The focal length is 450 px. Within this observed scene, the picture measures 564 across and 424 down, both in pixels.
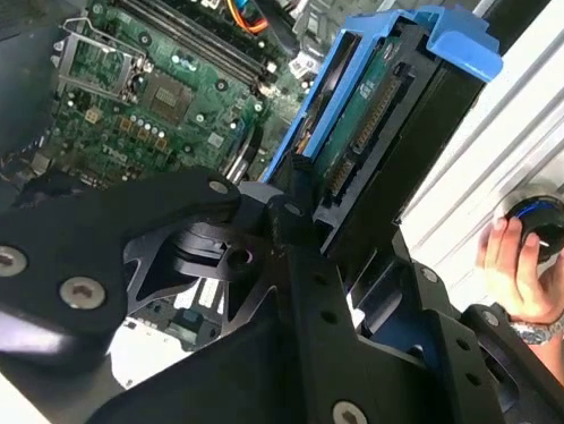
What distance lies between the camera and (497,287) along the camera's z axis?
466 millimetres

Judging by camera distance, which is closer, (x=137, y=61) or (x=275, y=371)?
(x=275, y=371)

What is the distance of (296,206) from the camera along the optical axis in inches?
4.74

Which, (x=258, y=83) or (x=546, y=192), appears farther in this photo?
(x=546, y=192)

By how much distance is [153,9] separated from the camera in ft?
1.201

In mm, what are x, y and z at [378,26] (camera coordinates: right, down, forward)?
(31, -59, 143)

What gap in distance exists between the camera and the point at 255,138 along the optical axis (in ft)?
1.278

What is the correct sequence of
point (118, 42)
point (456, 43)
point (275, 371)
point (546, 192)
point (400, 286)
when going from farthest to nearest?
1. point (546, 192)
2. point (118, 42)
3. point (400, 286)
4. point (456, 43)
5. point (275, 371)

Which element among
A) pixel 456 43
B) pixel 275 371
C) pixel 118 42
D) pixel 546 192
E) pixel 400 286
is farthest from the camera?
pixel 546 192

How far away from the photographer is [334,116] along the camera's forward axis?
155 millimetres

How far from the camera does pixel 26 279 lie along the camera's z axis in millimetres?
66

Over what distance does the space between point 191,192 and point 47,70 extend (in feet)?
1.194

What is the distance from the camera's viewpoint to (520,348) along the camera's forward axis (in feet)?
0.345

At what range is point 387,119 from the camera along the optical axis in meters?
0.116

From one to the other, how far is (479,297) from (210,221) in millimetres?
527

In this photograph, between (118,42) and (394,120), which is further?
(118,42)

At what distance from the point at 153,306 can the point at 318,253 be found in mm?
328

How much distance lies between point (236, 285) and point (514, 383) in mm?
69

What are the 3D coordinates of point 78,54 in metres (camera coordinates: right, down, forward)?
(-0.180, -0.139, 0.409)

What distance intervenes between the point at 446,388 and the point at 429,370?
1.0 cm

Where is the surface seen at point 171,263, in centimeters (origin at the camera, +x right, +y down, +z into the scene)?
(-2.5, 1.2, 10.4)

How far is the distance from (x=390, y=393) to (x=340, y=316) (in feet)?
0.053

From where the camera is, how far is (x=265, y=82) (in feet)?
1.294
